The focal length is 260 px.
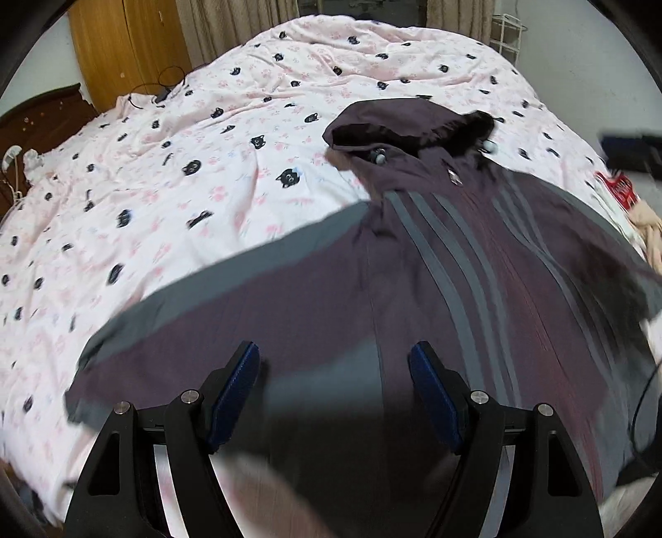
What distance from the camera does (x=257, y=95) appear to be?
0.488 m

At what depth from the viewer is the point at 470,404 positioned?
0.220ft

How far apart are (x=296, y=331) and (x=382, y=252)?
0.268ft

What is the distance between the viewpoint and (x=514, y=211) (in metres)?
0.193

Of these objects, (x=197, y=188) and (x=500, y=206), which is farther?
(x=197, y=188)

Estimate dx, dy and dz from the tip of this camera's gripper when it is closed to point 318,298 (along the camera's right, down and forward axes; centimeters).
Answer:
(-0.9, -2.3, 3.7)

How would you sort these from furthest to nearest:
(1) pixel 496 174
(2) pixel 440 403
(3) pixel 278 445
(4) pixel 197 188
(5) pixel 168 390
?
(4) pixel 197 188 > (1) pixel 496 174 > (5) pixel 168 390 > (3) pixel 278 445 > (2) pixel 440 403

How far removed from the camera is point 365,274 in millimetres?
174

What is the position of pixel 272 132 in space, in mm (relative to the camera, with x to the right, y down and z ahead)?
(-99, -246, 364)

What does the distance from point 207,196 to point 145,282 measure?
13.1 centimetres

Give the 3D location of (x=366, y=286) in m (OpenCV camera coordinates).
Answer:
(0.023, 0.004, 0.169)

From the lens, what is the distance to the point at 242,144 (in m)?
0.353

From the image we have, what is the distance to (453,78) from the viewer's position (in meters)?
0.462

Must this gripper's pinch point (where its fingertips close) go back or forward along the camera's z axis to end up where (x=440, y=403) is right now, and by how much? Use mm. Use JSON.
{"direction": "back", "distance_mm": 54}

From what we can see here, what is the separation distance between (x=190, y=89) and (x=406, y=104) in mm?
571

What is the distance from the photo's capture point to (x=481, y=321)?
14.3 centimetres

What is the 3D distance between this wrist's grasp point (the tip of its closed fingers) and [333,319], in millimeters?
29

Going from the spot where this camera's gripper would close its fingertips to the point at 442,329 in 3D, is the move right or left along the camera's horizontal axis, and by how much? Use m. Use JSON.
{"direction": "right", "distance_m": 0.066}

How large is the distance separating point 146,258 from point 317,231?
0.202m

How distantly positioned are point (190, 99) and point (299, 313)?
63.1 cm

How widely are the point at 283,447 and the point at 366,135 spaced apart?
0.302m

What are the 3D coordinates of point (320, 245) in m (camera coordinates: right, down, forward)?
(-0.010, -0.027, 0.199)

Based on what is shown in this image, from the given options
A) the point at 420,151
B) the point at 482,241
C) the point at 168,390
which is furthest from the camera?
the point at 420,151

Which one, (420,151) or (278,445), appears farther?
(420,151)

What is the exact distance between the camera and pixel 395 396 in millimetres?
124

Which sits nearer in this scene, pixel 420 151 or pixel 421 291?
pixel 421 291

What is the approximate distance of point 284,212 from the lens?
0.248m
